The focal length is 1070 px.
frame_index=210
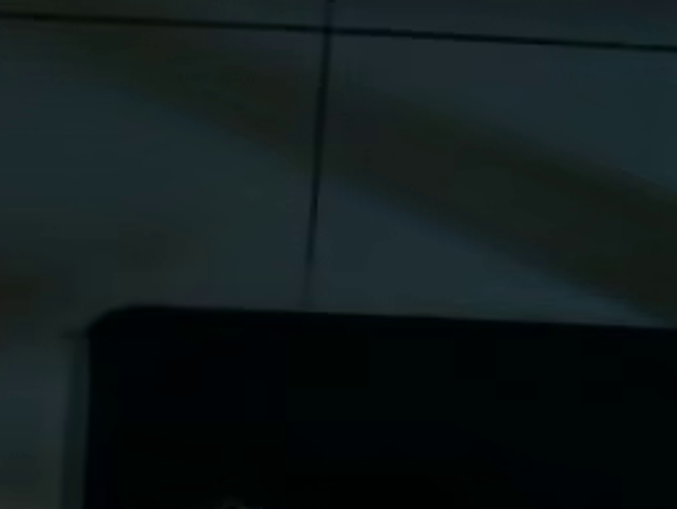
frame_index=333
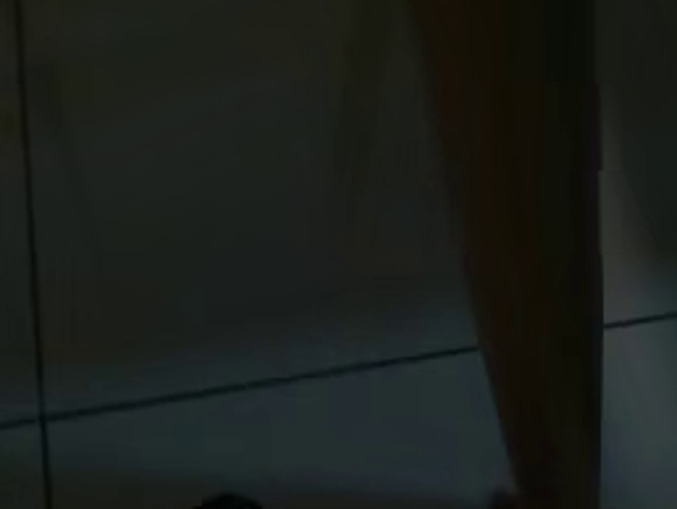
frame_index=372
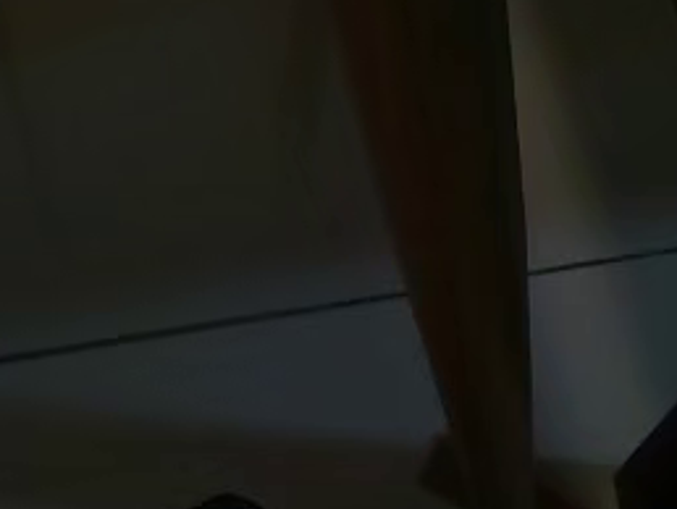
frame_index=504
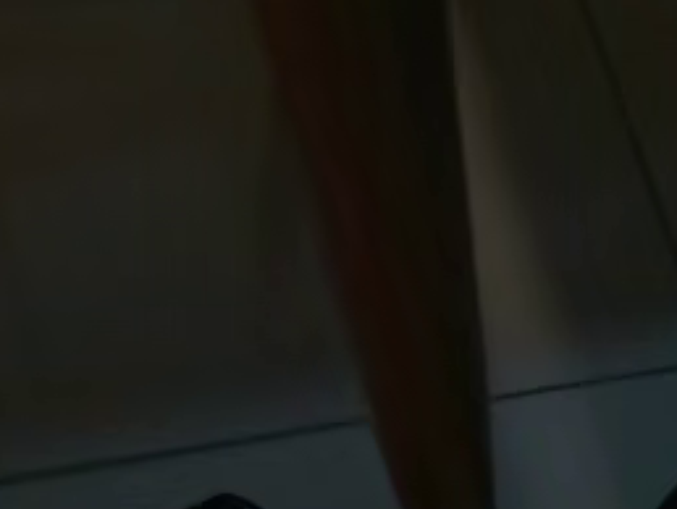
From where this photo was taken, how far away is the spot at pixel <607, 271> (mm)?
849
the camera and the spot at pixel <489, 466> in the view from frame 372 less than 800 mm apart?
yes
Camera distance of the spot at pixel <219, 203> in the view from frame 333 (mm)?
847
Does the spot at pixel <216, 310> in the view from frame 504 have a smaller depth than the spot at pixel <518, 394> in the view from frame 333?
no
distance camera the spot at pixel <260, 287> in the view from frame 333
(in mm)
809
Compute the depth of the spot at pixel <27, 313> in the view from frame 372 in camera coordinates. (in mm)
780
